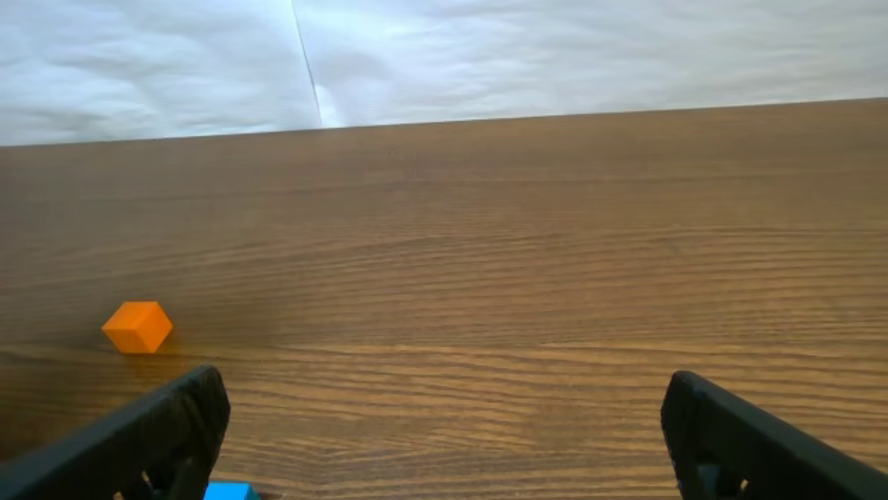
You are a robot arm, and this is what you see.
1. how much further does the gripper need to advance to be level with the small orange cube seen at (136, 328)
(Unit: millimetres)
170 mm
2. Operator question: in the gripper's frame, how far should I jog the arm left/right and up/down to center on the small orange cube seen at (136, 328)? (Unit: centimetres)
left: 21.2 cm; down: 11.6 cm
